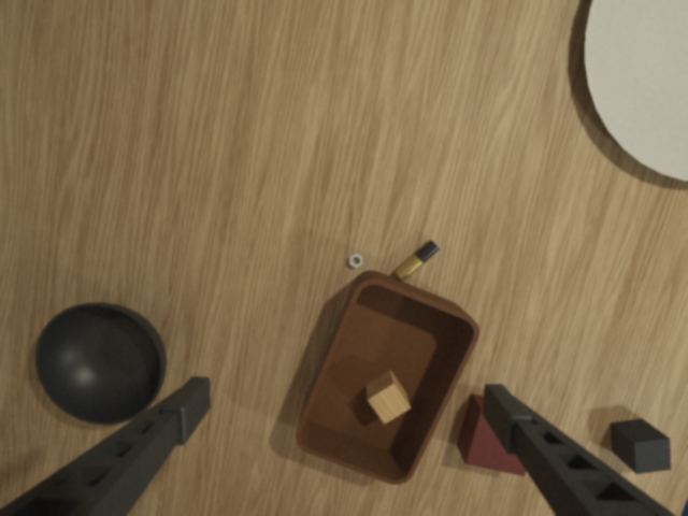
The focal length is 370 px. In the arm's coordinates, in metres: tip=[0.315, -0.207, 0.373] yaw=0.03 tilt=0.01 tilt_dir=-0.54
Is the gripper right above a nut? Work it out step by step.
Nut: at (356, 264)
Going straight down, the gripper lands at: (347, 264)
Offset right in the image ≈ 0.009 m
Offset up in the image ≈ 0.001 m
Image right, in the arm's axes = (cos(yaw), sin(yaw)) = (cos(0.03), sin(0.03)) = (1.000, 0.030)
Image up, in the arm's axes = (-sin(yaw), cos(yaw)) = (-0.030, 1.000)
Move = offset right × image right + offset up × image up = 0.009 × (1.000, 0.030) + 0.001 × (-0.030, 1.000) = (0.009, 0.001) m
New position = tip + move = (0.315, -0.207) + (0.009, 0.001) = (0.324, -0.206) m
Distance to move = √(0.009² + 0.001²) = 0.009 m
Lined up (within 0.02 m)? 0.009 < 0.02, so yes
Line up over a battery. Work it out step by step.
Battery: at (417, 260)
Going straight down, the gripper lands at: (347, 264)
Offset right in the image ≈ 0.072 m
Offset up in the image ≈ 0.008 m
Image right, in the arm's axes = (cos(yaw), sin(yaw)) = (cos(0.03), sin(0.03)) = (1.000, 0.030)
Image up, in the arm's axes = (-sin(yaw), cos(yaw)) = (-0.030, 1.000)
Move = offset right × image right + offset up × image up = 0.072 × (1.000, 0.030) + 0.008 × (-0.030, 1.000) = (0.072, 0.010) m
New position = tip + move = (0.315, -0.207) + (0.072, 0.010) = (0.387, -0.197) m
Distance to move = √(0.072² + 0.010²) = 0.073 m
Already lined up (within 0.02 m)? 0.073 ≥ 0.02, so no
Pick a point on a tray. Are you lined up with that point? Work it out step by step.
Tray: at (370, 353)
Going straight down, the gripper lands at: (347, 264)
Offset right in the image ≈ 0.027 m
Offset up in the image ≈ -0.097 m
Image right, in the arm's axes = (cos(yaw), sin(yaw)) = (cos(0.03), sin(0.03)) = (1.000, 0.030)
Image up, in the arm's axes = (-sin(yaw), cos(yaw)) = (-0.030, 1.000)
Move = offset right × image right + offset up × image up = 0.027 × (1.000, 0.030) + (-0.097) × (-0.030, 1.000) = (0.030, -0.096) m
New position = tip + move = (0.315, -0.207) + (0.030, -0.096) = (0.345, -0.303) m
Distance to move = √(0.030² + (-0.096)²) = 0.101 m
Lined up (within 0.02 m)? 0.101 ≥ 0.02, so no
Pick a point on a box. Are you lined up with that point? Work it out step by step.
Box: at (484, 442)
Going straight down, the gripper lands at: (347, 264)
Offset right in the image ≈ 0.146 m
Offset up in the image ≈ -0.180 m
Image right, in the arm's axes = (cos(yaw), sin(yaw)) = (cos(0.03), sin(0.03)) = (1.000, 0.030)
Image up, in the arm's axes = (-sin(yaw), cos(yaw)) = (-0.030, 1.000)
Move = offset right × image right + offset up × image up = 0.146 × (1.000, 0.030) + (-0.180) × (-0.030, 1.000) = (0.151, -0.176) m
New position = tip + move = (0.315, -0.207) + (0.151, -0.176) = (0.466, -0.383) m
Distance to move = √(0.151² + (-0.176)²) = 0.232 m
Lined up (within 0.02 m)? 0.232 ≥ 0.02, so no
